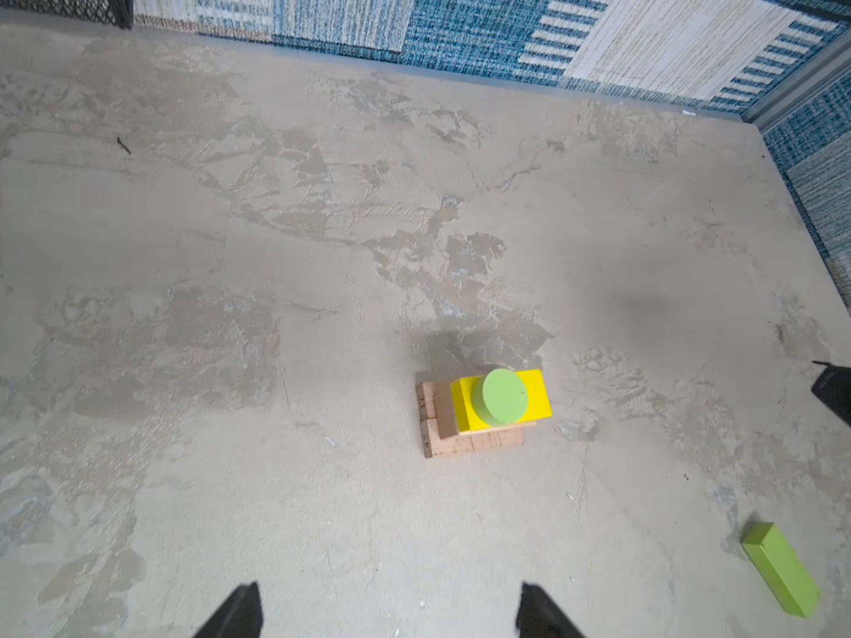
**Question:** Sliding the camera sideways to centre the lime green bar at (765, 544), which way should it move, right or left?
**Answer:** right

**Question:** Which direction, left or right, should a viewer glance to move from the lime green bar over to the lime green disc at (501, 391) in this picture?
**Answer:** left

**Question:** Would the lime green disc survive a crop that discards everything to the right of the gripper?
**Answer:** no

